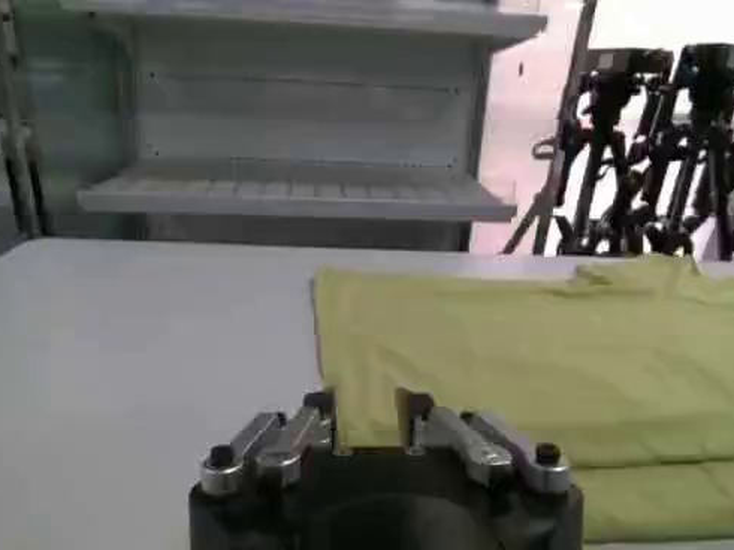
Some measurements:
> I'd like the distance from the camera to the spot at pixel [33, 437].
about 0.25 meters
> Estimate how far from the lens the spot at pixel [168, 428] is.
about 0.27 meters
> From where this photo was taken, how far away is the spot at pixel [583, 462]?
about 0.27 meters
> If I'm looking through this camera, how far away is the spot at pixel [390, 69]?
about 1.24 meters
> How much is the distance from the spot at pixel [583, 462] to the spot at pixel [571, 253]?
about 1.03 meters
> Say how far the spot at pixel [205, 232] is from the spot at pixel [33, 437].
about 1.09 meters
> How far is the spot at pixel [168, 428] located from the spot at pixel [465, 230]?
about 1.20 meters
